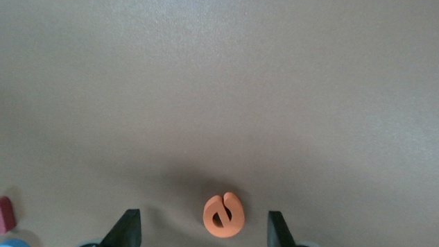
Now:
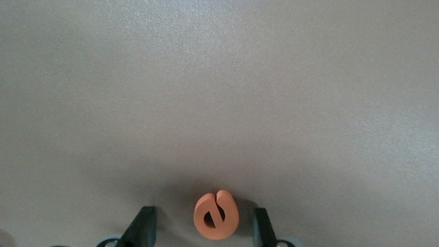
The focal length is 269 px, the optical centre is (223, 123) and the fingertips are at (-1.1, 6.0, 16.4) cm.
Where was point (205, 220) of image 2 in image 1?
[213, 220]
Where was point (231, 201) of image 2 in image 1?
[237, 203]
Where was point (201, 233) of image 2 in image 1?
[210, 231]
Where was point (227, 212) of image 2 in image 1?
[234, 212]
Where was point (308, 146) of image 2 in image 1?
[311, 141]
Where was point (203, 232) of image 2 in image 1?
[212, 231]
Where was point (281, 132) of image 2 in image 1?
[284, 129]
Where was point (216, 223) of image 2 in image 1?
[224, 223]
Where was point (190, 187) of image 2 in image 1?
[196, 181]
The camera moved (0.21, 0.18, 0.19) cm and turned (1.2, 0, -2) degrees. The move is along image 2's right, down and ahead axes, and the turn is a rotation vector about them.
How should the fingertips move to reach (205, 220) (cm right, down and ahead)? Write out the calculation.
Same point in image 1: (213, 220)
Lens distortion: small
Corrected for the turn = (213, 220) rotated by (-1.2, 0, 2) degrees = (209, 226)
Parallax in y = 226 - 220 = 6 px, too small to triangulate
Estimated depth: about 15.5 cm
Right of the camera = (x - centre x) * depth / focal length = (205 - 223) * 15.5 / 269 = -1.0 cm
Down from the camera = (y - centre y) * depth / focal length = (220 - 123) * 15.5 / 269 = 5.6 cm
From the fingertips = (right, down, depth) - fingertips = (-1.0, 5.6, 15.5) - (-1.1, 6.0, 16.4) = (0.1, -0.4, -0.9) cm
Between the fingers? yes
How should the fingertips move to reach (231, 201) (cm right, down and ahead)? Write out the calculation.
Same point in image 1: (237, 203)
Lens distortion: small
Corrected for the turn = (237, 203) rotated by (-1.2, 0, 2) degrees = (234, 210)
Parallax in y = 210 - 201 = 9 px, too small to triangulate
Estimated depth: about 15.2 cm
Right of the camera = (x - centre x) * depth / focal length = (231 - 223) * 15.2 / 269 = 0.5 cm
Down from the camera = (y - centre y) * depth / focal length = (201 - 123) * 15.2 / 269 = 4.4 cm
From the fingertips = (right, down, depth) - fingertips = (0.5, 4.4, 15.2) - (-1.1, 6.0, 16.4) = (1.6, -1.6, -1.2) cm
Between the fingers? maybe
